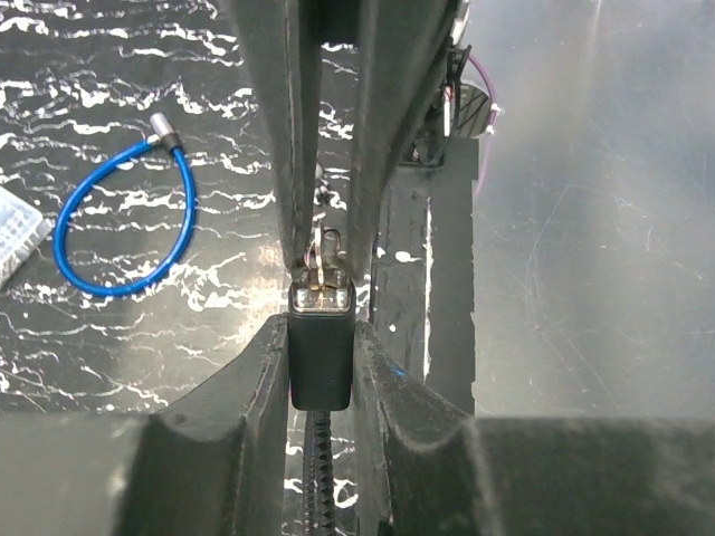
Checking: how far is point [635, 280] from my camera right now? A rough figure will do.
about 24 inches
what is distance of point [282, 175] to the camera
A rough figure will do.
about 5 inches
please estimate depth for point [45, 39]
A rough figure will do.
about 28 inches
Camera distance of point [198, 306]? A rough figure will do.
about 22 inches
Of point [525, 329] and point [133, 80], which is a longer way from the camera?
point [133, 80]
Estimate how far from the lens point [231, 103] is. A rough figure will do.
about 26 inches
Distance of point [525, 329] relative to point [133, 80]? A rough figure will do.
about 25 inches
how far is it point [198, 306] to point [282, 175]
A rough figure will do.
about 19 inches
